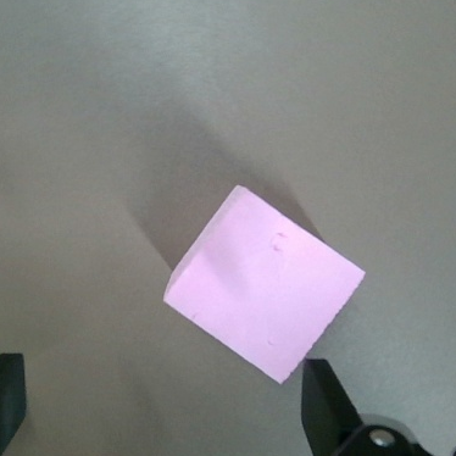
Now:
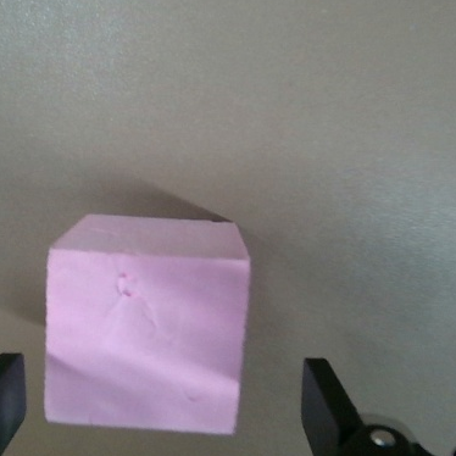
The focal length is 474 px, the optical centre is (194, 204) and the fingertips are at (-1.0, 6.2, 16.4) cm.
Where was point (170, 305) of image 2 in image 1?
[297, 271]
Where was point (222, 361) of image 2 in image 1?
[306, 327]
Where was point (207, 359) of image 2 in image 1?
[297, 320]
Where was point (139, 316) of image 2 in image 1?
[273, 267]
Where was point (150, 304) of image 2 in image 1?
[286, 264]
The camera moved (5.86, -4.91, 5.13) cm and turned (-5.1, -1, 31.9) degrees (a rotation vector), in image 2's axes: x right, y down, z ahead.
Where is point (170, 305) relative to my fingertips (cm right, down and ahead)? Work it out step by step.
In image 1: (297, 271)
Lens distortion: small
With the camera's turn undone = (297, 271) rotated by (5.1, 1, -31.9) degrees = (313, 164)
Disparity in x = 313 - 170 = 143 px
Pixels from centre = 313 - 194 = 119 px
Depth = (focal length × move right - pixels from centre × move ahead) / disparity = (474 × 5.86 - 119 × 5.13) / 143 = (2777.64 - 610.47) / 143 = 2167.17 / 143 = 15.2 cm
Right of the camera = (x - centre x) × depth / focal length = (170 - 194) × 15.2 / 474 = -0.8 cm
Down from the camera = (y - centre y) × depth / focal length = (305 - 204) × 15.2 / 474 = 3.2 cm
Offset = (right, down, depth) - fingertips = (-0.8, 3.2, 15.2) - (-1.0, 6.2, 16.4) = (0.2, -3.0, -1.2) cm
Between the fingers? no
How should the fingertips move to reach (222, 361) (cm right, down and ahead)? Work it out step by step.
In image 1: (306, 327)
Lens distortion: small
With the camera's turn undone = (306, 327) rotated by (5.1, 1, -31.9) degrees = (349, 207)
Disparity in y = 207 - 361 = -154 px
Pixels from centre = 207 - 204 = 3 px
Depth = (focal length × move down - pixels from centre × move ahead) / disparity = (474 × (-4.91) - 3 × 5.13) / (-154) = (-2327.34 - 15.39) / (-154) = -2342.73 / (-154) = 15.2 cm
Right of the camera = (x - centre x) × depth / focal length = (222 - 194) × 15.2 / 474 = 0.9 cm
Down from the camera = (y - centre y) × depth / focal length = (361 - 204) × 15.2 / 474 = 5.0 cm
Offset = (right, down, depth) - fingertips = (0.9, 5.0, 15.2) - (-1.0, 6.2, 16.4) = (1.9, -1.2, -1.2) cm
Between the fingers? maybe
